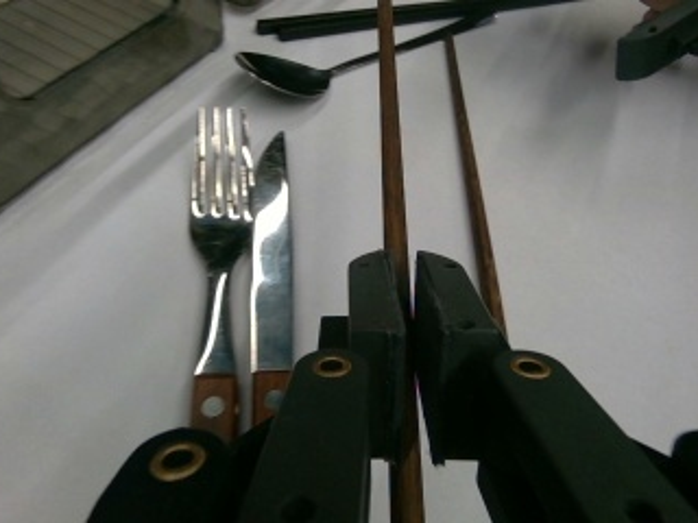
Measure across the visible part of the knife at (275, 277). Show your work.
Actual size ≈ 1.4 cm
Edges: (251, 277), (291, 277)
Apparent size = 291 - 251 = 40 px
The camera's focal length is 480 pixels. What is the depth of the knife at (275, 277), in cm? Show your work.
Distance from the camera = focal length × actual size / apparent size = 480 × 1.4 / 40 = 16.8 cm
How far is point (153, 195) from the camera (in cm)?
18.4
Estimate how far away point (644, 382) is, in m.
0.176
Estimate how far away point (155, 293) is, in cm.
16.2
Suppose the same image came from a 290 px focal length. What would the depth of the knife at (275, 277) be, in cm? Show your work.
Distance from the camera = focal length × actual size / apparent size = 290 × 1.4 / 40 = 10.2 cm
